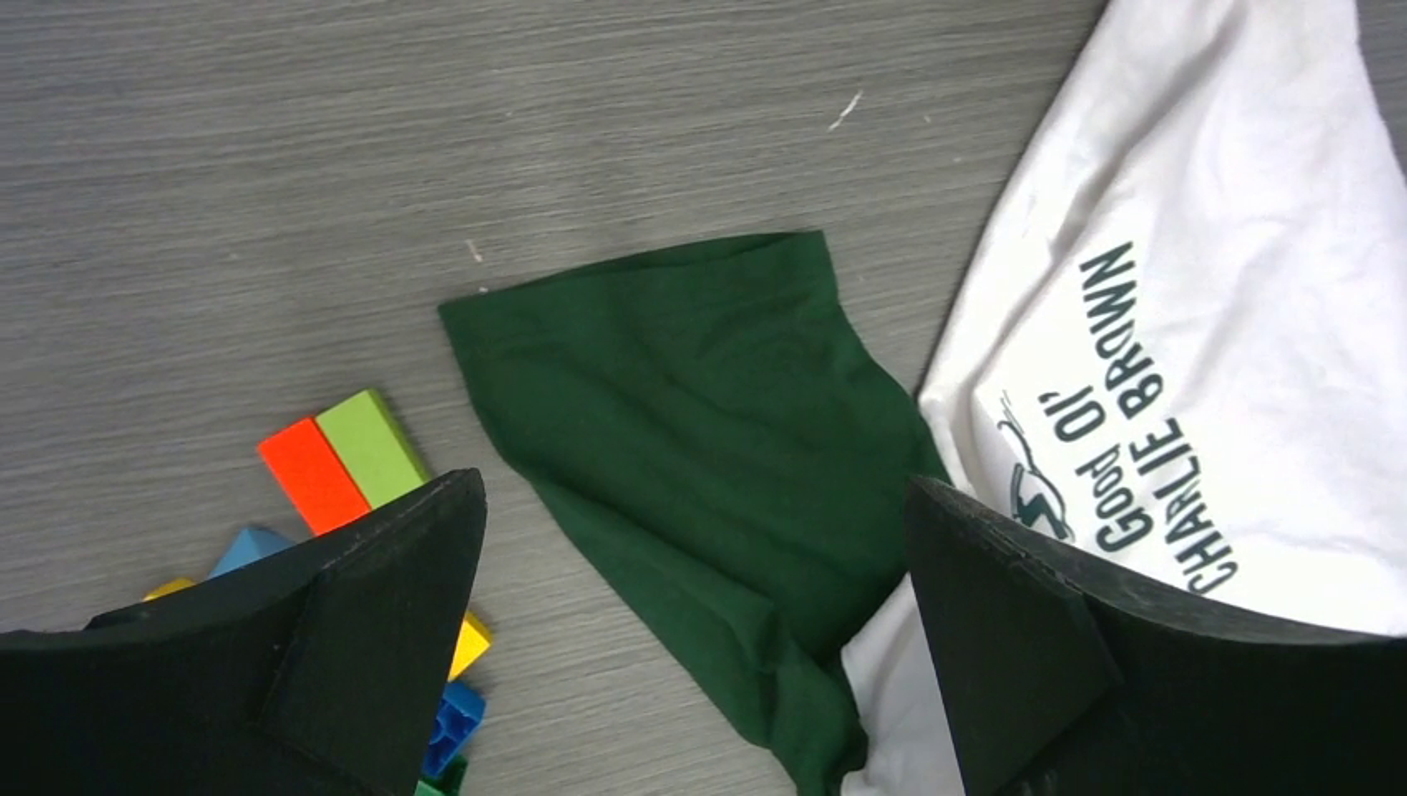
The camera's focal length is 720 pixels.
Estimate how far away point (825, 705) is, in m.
0.326
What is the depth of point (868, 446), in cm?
33.8
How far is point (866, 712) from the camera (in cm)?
33.4
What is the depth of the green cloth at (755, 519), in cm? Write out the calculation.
Actual size ≈ 23.2 cm
Opposite edges: (614, 260), (852, 697)
Size in the image = sqrt((852 - 614)^2 + (697 - 260)^2) = 498 px
Depth = focal length * actual size / size in the image = 720 * 23.2 / 498 = 33.5 cm
